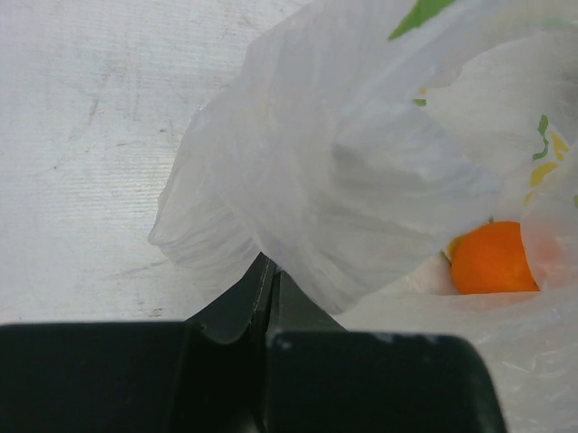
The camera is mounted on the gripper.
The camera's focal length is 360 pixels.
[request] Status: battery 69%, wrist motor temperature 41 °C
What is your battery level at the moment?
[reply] It's at 69%.
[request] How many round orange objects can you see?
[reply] I can see one round orange object.
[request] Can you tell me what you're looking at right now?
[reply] I see a crumpled, translucent white plastic bag with green and yellow markings on a pale surface, with a round orange object showing among its folds and my dark gripper at the bottom.
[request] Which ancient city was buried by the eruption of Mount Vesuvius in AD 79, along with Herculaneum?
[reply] Pompeii
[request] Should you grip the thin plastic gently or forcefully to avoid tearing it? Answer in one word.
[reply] Gently
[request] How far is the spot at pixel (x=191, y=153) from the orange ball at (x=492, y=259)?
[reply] 258 millimetres
